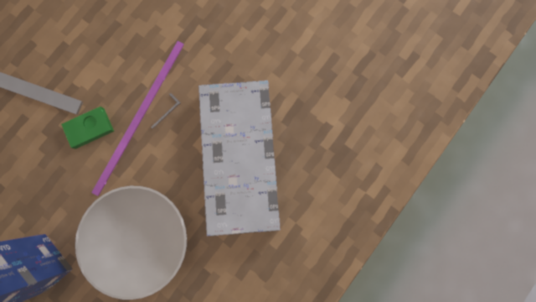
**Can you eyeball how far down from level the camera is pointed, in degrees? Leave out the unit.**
83

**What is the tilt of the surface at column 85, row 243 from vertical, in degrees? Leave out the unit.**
25

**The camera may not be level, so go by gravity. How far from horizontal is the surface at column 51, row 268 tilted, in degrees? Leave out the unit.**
90

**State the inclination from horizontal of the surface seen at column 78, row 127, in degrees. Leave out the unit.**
0

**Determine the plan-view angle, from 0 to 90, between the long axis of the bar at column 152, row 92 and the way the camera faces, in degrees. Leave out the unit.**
24

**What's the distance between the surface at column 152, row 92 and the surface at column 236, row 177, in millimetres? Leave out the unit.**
193

